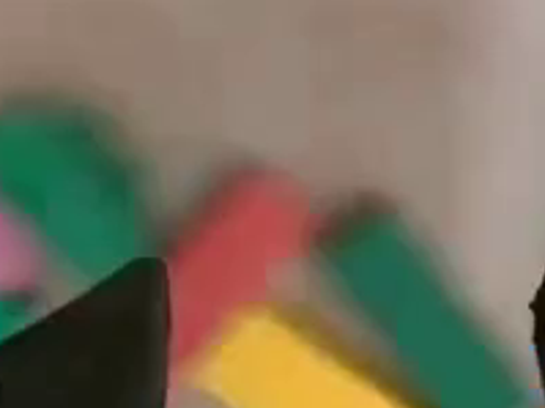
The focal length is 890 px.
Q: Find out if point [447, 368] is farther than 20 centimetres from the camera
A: Yes.
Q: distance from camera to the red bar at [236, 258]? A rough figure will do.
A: About 24 centimetres.
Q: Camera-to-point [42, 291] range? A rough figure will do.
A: About 25 centimetres.
